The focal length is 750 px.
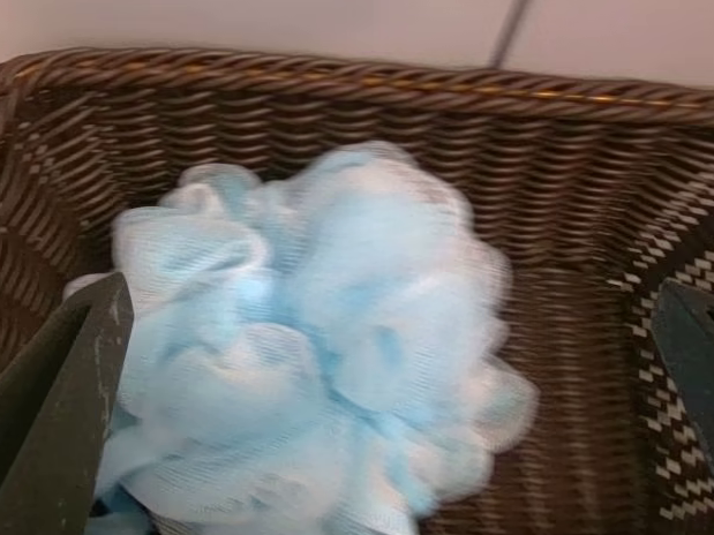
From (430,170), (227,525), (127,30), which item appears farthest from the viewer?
(430,170)

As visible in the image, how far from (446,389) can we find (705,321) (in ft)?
0.51

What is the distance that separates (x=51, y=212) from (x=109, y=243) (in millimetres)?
36

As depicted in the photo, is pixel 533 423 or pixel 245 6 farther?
pixel 533 423

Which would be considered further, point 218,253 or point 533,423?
point 533,423

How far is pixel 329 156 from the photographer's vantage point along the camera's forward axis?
0.918 ft

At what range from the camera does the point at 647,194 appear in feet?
1.03

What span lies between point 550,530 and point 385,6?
0.695 ft

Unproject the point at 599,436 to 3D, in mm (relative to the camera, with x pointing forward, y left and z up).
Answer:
(321, -105, -74)

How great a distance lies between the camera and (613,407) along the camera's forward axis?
1.077 feet

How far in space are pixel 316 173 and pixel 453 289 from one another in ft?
0.22

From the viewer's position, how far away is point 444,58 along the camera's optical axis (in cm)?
27.5

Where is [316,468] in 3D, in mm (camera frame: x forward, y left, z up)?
(244, 14, -67)

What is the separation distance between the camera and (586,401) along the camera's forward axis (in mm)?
328

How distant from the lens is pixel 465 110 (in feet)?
0.88

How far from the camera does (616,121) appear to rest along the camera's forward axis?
0.28 metres

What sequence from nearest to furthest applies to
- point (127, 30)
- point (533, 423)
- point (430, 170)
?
point (127, 30) → point (430, 170) → point (533, 423)

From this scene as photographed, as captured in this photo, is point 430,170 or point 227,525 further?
point 430,170

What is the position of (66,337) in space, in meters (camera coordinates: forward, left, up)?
(0.100, 0.040, -0.010)

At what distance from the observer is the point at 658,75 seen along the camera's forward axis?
283mm

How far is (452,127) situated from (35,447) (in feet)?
0.72

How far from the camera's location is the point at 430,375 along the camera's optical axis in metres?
0.26

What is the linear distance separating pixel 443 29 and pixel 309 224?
3.21 inches
